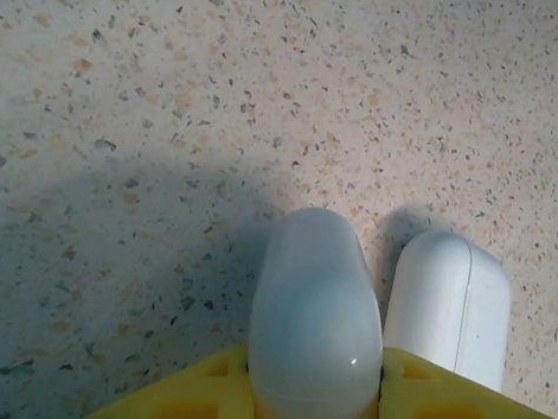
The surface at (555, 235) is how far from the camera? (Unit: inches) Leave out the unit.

7.7

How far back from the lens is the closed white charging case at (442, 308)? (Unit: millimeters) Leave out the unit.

128

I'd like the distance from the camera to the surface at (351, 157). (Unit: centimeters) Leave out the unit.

14.6

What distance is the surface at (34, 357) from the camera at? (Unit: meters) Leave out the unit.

0.099

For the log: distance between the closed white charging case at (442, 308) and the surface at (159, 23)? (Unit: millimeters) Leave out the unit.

109

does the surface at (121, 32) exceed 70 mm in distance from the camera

yes

